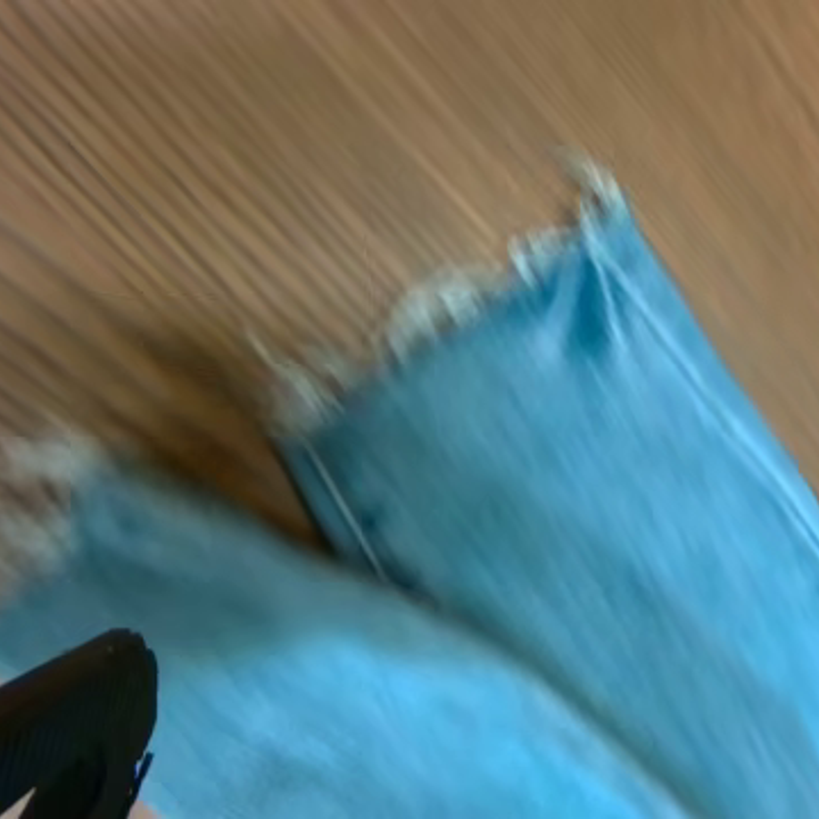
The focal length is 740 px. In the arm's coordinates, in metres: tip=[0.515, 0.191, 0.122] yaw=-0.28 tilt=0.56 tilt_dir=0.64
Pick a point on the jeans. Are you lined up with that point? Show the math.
Jeans: pixel (581, 638)
Going straight down, the gripper lands at: (351, 517)
Gap right in the picture: about 0.074 m
Gap up in the picture: about -0.043 m
Picture right, in the arm's axes = (cos(yaw), sin(yaw)) = (cos(-0.28), sin(-0.28)) = (0.961, -0.276)
Picture up, in the arm's axes = (-sin(yaw), cos(yaw)) = (0.276, 0.961)
Move = gap right * picture right + gap up * picture up = 0.074 * (0.961, -0.276) + (-0.043) * (0.276, 0.961) = (0.059, -0.062) m
Target = tip + move = (0.515, 0.191) + (0.059, -0.062) = (0.574, 0.129) m
Length of the move = sqrt(0.059^2 + (-0.062)^2) = 0.086 m
Lined up (within 0.02 m)? 0.086 >= 0.02, so no
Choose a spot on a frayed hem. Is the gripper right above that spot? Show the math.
Frayed hem: pixel (449, 299)
Going straight down, the gripper lands at: (351, 517)
Gap right in the picture: about 0.028 m
Gap up in the picture: about 0.064 m
Picture right, in the arm's axes = (cos(yaw), sin(yaw)) = (cos(-0.28), sin(-0.28)) = (0.961, -0.276)
Picture up, in the arm's axes = (-sin(yaw), cos(yaw)) = (0.276, 0.961)
Move = gap right * picture right + gap up * picture up = 0.028 * (0.961, -0.276) + 0.064 * (0.276, 0.961) = (0.045, 0.054) m
Target = tip + move = (0.515, 0.191) + (0.045, 0.054) = (0.560, 0.245) m
Length of the move = sqrt(0.045^2 + 0.054^2) = 0.070 m
Lined up (within 0.02 m)? 0.070 >= 0.02, so no
